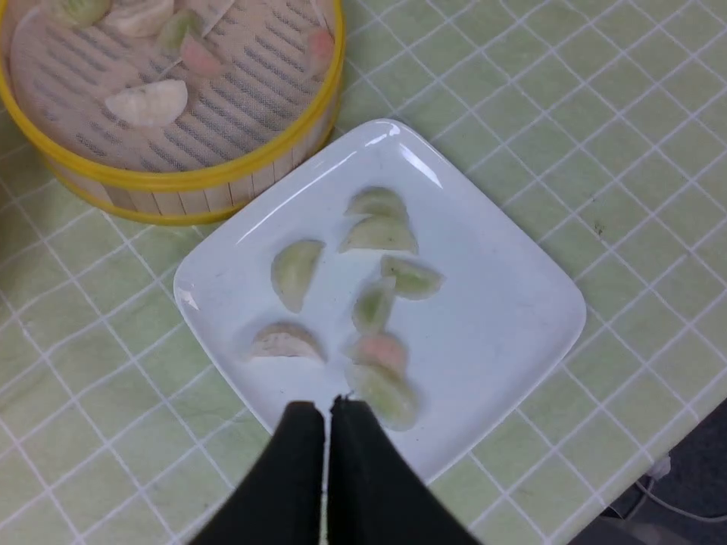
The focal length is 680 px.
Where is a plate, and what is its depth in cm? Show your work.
Pixel: (490, 331)
Opposite edges: (260, 195), (492, 427)
Size in pixels = √((492 − 260)² + (427 − 195)²) = 328 px
Real size ≈ 23.4 cm
Distance = focal length × real size ÷ size in pixels = 680 × 23.4 ÷ 328 = 48.5 cm
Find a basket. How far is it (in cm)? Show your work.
Pixel: (157, 180)
Opposite edges: (9, 112), (336, 112)
Size in pixels = 336 − 9 = 327 px
Real size ≈ 23.2 cm
Distance = focal length × real size ÷ size in pixels = 680 × 23.2 ÷ 327 = 48.2 cm
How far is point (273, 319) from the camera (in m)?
0.49
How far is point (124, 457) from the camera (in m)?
0.46
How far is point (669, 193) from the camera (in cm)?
54.5
